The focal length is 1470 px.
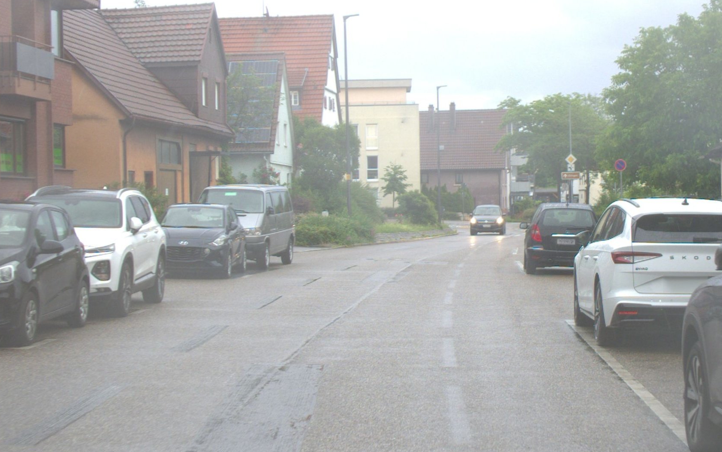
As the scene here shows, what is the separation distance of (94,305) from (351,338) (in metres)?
3.12

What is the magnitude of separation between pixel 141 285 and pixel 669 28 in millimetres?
43488

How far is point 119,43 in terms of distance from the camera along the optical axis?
167 ft

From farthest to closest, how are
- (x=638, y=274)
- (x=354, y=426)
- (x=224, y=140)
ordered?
(x=224, y=140) → (x=638, y=274) → (x=354, y=426)

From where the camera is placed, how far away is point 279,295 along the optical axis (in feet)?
80.2

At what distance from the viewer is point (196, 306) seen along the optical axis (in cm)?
2189

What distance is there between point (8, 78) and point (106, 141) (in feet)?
34.1

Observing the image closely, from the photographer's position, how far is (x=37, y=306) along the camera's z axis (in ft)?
49.3

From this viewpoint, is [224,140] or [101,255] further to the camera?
[224,140]

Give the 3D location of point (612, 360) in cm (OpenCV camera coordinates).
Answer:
(255, 135, 1493)

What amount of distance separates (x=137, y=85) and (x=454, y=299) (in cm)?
2394

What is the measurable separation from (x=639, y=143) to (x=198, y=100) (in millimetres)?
17766

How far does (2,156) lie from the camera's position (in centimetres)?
3229

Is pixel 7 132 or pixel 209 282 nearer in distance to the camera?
pixel 209 282

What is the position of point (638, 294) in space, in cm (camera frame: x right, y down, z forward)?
(286, 70, 1520)

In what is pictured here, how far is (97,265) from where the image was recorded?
60.4 feet

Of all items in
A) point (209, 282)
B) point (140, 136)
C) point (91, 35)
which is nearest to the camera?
point (209, 282)

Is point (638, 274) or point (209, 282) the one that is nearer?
point (638, 274)

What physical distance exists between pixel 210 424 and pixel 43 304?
5.39m

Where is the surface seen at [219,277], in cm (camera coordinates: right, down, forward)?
(-285, 103, 2971)

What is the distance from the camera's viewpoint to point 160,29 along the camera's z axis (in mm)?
54796

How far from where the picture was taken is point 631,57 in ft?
195

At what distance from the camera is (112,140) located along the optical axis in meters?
42.9
